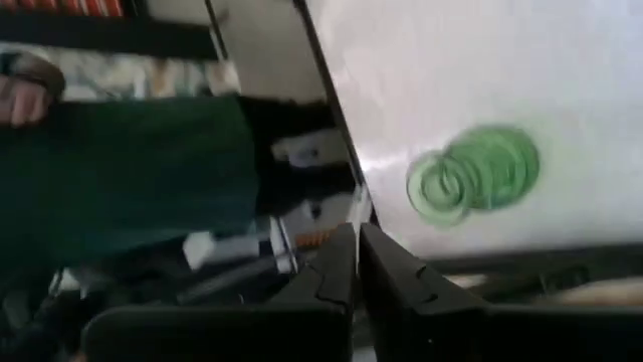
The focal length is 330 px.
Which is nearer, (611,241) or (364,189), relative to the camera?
(611,241)

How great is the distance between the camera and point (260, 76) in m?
2.099

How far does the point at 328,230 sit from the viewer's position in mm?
1858

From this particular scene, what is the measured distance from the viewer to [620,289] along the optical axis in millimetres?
246

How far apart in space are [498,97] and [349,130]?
0.192 m

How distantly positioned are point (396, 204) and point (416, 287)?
357mm

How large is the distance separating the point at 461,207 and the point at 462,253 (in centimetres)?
17.4

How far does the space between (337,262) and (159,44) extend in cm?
251.6

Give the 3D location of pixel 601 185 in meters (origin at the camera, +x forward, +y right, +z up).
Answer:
(0.260, 0.224, -0.001)

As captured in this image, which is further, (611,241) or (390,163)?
(390,163)

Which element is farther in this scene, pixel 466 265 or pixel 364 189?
pixel 364 189

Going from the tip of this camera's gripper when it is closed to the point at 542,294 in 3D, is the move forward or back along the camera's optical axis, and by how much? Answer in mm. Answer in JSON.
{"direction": "forward", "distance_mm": 139}

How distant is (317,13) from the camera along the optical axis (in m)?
0.436

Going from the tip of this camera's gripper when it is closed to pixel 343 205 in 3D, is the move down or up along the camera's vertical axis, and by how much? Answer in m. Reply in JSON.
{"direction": "down", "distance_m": 0.095}

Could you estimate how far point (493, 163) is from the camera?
24.0cm

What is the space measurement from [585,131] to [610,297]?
0.132 m

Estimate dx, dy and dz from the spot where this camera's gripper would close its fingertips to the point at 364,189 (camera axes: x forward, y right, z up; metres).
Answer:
(0.330, 0.043, 0.012)

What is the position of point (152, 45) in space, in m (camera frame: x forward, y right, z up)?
(2.095, -1.126, 0.905)

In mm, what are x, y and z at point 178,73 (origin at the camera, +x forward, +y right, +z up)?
(2076, -944, 713)

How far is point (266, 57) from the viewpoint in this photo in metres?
2.016

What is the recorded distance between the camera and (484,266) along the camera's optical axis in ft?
1.100

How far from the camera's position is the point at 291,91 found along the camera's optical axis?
1901mm

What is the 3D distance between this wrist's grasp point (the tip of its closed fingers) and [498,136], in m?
0.206

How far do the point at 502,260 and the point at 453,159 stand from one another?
0.173 metres

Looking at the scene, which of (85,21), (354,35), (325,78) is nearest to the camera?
(354,35)

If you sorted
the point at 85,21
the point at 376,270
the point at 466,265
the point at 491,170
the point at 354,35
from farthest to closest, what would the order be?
the point at 85,21 > the point at 354,35 > the point at 466,265 > the point at 491,170 > the point at 376,270

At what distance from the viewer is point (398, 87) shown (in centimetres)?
37.5
